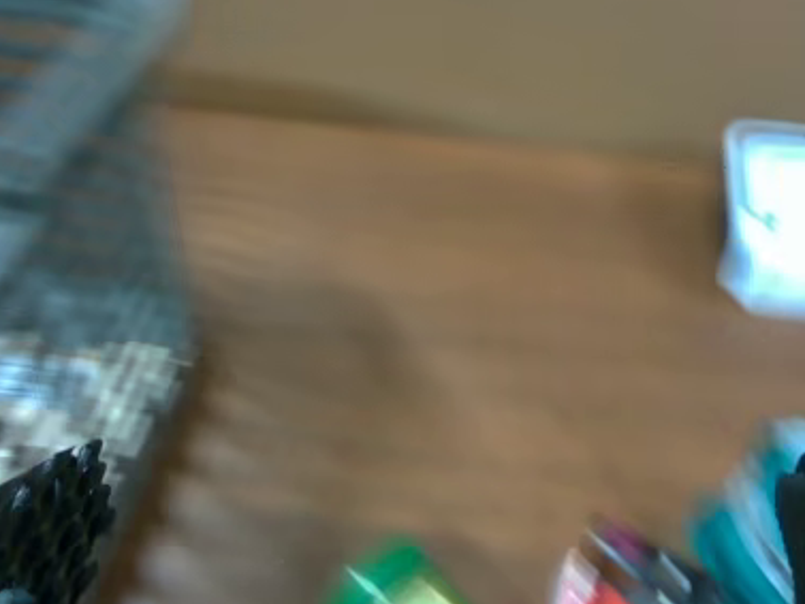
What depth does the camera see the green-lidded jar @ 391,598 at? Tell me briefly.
The depth is 34.1 cm.
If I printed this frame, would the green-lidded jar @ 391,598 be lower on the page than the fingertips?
Yes.
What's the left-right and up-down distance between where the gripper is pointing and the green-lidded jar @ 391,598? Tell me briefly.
You'd go 2.5 cm left and 23.3 cm down.
